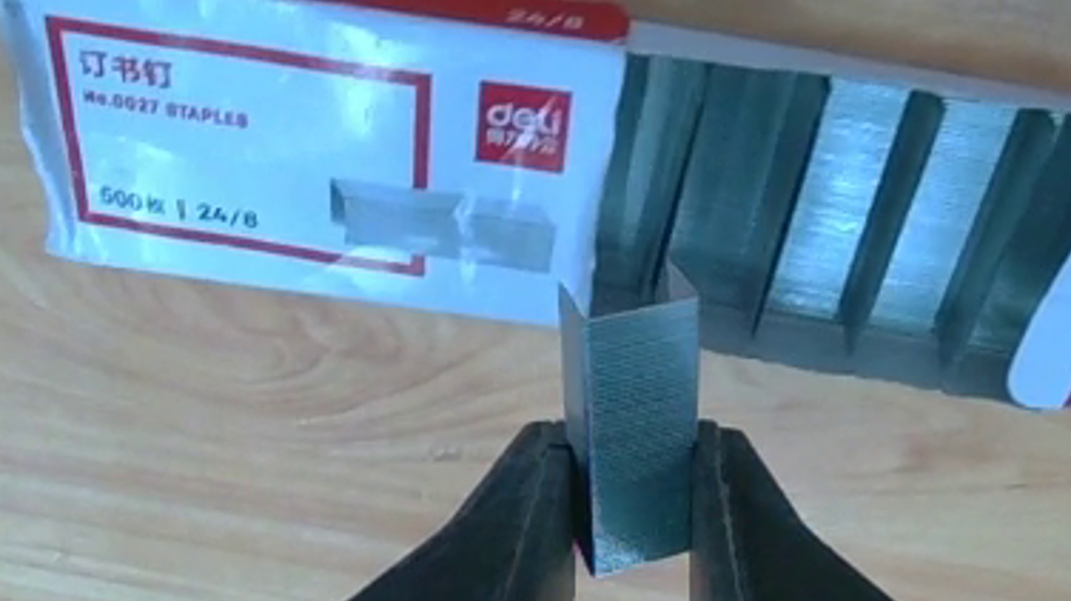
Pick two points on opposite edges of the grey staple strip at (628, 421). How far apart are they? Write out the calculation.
True size ≈ 1.4 cm
Opposite edges: (568, 421), (696, 421)
Size in pixels = 696 - 568 = 128 px
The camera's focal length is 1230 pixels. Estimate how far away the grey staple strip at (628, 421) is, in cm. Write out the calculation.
Distance = focal length · true size / size in pixels = 1230 · 1.4 / 128 = 13.5 cm
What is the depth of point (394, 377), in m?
0.172
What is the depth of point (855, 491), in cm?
17.8
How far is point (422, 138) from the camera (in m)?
0.135
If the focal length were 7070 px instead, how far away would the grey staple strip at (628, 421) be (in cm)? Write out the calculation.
Distance = focal length · true size / size in pixels = 7070 · 1.4 / 128 = 77.3 cm
